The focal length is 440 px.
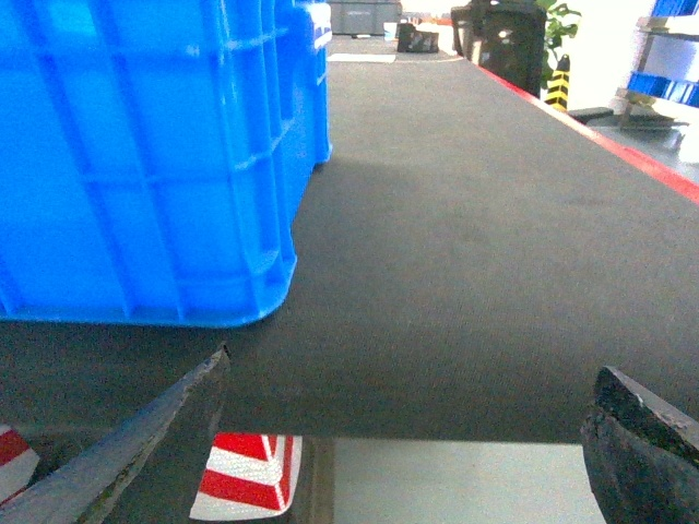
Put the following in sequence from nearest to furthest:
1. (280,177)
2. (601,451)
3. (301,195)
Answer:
1. (601,451)
2. (280,177)
3. (301,195)

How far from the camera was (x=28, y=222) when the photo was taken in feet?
0.66

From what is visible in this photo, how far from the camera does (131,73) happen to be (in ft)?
0.55

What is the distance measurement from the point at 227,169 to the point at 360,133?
448 millimetres

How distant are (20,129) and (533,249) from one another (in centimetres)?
30.4

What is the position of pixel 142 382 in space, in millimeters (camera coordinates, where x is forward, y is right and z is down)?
(211, -104, 55)

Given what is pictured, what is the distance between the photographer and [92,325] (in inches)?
9.35

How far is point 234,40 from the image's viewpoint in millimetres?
175

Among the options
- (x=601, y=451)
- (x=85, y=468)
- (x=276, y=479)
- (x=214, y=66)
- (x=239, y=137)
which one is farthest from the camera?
(x=276, y=479)

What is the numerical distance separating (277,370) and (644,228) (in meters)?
0.31

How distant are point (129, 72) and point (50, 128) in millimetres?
43

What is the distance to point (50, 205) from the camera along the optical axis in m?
0.20

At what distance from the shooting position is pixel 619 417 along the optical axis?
8.7cm

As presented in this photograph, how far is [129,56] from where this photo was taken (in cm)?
16.4

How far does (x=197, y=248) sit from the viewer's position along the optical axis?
211mm

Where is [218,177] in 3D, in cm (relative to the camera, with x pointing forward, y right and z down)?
(19.1, -6.1, -4.1)

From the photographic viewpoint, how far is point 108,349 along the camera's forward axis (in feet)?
0.73

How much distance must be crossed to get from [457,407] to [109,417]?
16.7cm

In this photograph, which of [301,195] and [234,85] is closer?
[234,85]

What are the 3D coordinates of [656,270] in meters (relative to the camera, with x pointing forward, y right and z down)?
(0.296, 0.204, 0.000)

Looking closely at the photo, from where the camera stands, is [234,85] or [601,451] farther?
[234,85]

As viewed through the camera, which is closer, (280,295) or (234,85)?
(234,85)
